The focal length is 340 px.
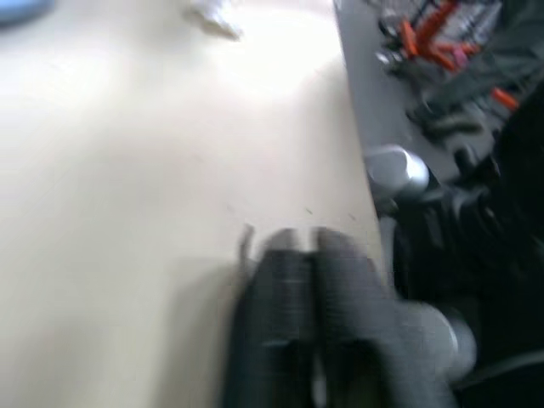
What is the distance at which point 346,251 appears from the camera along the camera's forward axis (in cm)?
7.3

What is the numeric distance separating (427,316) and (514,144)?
0.651ft

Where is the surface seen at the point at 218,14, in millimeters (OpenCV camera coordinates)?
(-52, -183, 314)

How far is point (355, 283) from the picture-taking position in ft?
0.212

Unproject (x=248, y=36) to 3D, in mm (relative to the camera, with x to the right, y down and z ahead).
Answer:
(-25, -169, 330)

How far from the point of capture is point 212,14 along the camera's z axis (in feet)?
1.028

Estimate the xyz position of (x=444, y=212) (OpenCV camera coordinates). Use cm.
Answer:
(20.4, 0.6, 40.1)

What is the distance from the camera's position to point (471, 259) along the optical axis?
0.363 meters

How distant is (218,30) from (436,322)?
379 millimetres

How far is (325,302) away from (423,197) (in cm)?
43.1

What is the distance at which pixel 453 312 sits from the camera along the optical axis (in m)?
0.370

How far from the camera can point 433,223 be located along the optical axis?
0.406 m

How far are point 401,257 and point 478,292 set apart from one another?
9.8cm

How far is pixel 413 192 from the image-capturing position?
470 mm

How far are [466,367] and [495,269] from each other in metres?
0.109

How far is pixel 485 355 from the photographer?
0.348 m

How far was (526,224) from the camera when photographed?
292 millimetres
